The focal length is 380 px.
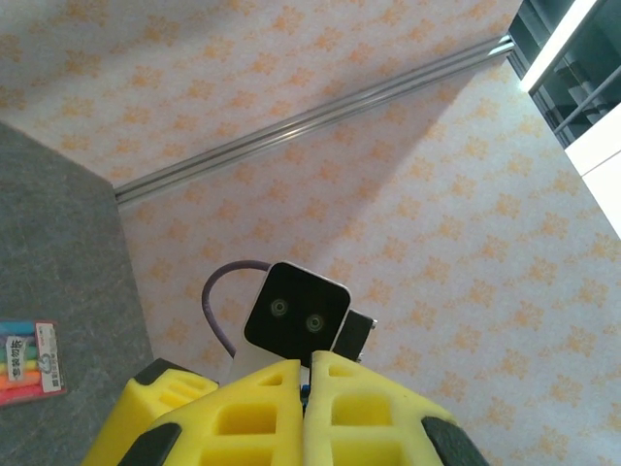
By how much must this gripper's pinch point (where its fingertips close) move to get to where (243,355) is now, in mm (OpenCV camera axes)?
(-31, 22, 85)

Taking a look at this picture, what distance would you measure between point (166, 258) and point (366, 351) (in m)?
0.479

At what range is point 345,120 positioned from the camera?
0.876 meters

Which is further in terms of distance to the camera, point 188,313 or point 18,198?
point 188,313

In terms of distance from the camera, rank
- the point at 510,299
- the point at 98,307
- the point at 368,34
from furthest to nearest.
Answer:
the point at 510,299
the point at 368,34
the point at 98,307

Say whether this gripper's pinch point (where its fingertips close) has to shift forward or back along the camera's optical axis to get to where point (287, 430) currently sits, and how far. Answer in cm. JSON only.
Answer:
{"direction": "back", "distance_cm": 3.3}

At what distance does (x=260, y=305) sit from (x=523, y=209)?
76.2cm

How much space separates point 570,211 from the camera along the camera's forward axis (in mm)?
760

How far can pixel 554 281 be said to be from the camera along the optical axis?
2.425 feet

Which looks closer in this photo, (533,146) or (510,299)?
(510,299)

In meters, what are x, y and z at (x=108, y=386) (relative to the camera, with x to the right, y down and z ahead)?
(-0.308, 0.238, 0.590)

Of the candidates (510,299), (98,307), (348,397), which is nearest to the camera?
(348,397)

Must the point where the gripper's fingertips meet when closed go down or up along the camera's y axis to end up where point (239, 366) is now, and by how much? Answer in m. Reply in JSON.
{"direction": "down", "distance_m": 0.027}

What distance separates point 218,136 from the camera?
833mm

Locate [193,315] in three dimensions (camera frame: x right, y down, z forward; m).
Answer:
(-0.241, 0.174, 0.819)

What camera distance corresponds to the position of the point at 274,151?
88.0 centimetres

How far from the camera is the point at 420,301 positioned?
77.0 cm

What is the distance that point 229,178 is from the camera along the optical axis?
2.885 feet

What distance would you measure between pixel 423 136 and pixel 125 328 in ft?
2.370

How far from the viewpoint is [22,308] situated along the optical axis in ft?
1.604

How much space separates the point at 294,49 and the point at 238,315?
530 millimetres

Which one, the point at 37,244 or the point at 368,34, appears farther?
the point at 368,34

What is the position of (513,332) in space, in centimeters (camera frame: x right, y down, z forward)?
(40.2, 19.1, 73.2)

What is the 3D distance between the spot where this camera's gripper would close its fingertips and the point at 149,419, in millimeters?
44

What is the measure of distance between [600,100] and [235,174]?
250.9 cm

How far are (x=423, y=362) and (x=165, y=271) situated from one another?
0.578 meters

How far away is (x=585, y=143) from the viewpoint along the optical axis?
229.4 cm
